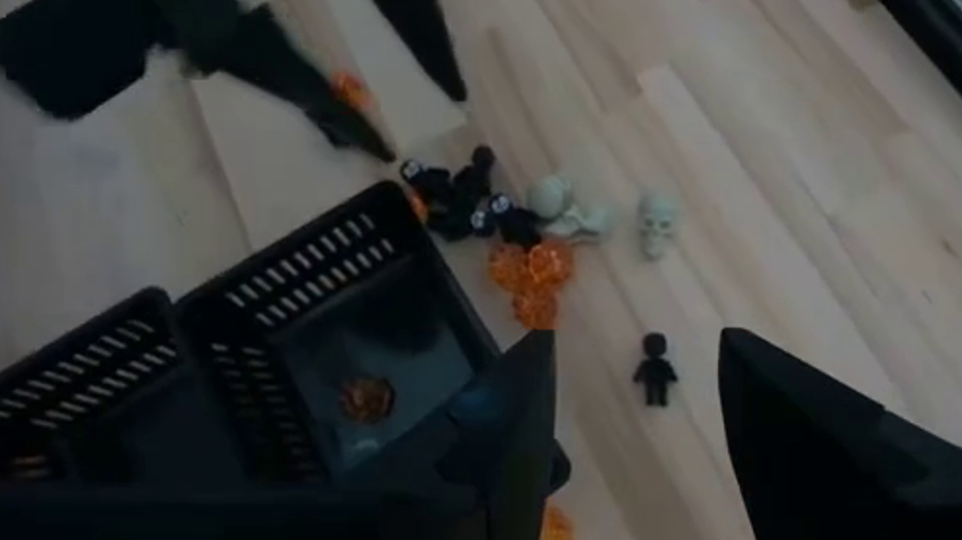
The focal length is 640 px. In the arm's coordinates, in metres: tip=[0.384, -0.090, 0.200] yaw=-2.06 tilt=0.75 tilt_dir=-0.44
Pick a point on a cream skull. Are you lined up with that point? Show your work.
Cream skull: pixel (660, 227)
Going straight down, the gripper lands at: (613, 454)
Gap right in the image: about 0.026 m
Gap up in the image: about 0.108 m
Image right, in the arm's axes = (cos(yaw), sin(yaw)) = (cos(-2.06), sin(-2.06)) = (-0.470, -0.883)
Image up, in the arm's axes = (-sin(yaw), cos(yaw)) = (0.883, -0.470)
Move = gap right * image right + gap up * image up = 0.026 * (-0.470, -0.883) + 0.108 * (0.883, -0.470) = (0.083, -0.074) m
New position = tip + move = (0.384, -0.090) + (0.083, -0.074) = (0.467, -0.164) m
Length of the move = sqrt(0.083^2 + (-0.074)^2) = 0.111 m
Lined up (within 0.02 m)? 0.111 >= 0.02, so no
